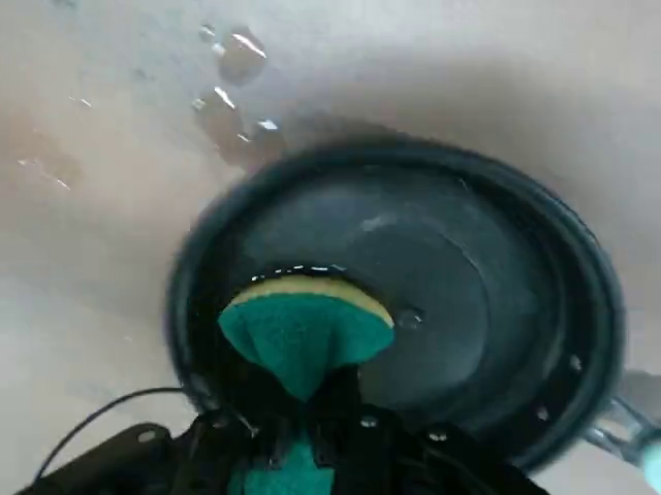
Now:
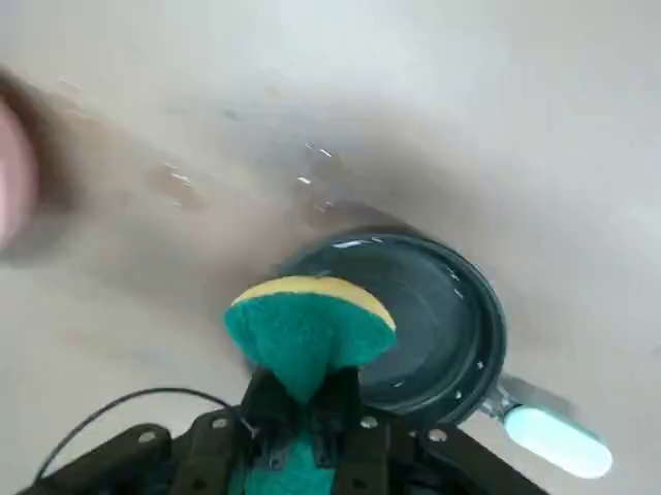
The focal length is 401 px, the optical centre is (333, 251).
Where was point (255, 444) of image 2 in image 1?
on the gripper
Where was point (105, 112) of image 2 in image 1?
out of view
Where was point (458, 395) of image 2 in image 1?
[542, 413]
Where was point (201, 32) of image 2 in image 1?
out of view
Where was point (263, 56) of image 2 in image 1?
out of view
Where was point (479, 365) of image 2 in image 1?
[575, 366]
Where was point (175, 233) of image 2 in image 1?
[60, 219]
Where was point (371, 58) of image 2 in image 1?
out of view
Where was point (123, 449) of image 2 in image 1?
on the gripper
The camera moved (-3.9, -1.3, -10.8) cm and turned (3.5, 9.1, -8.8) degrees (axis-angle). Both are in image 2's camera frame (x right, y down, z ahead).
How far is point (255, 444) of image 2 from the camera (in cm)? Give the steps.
Match in image 1: it moves with the camera, so can't triangulate
Depth: about 11.0 cm
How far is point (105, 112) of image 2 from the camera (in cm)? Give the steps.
Match in image 1: out of view, so can't triangulate
Depth: about 23.7 cm
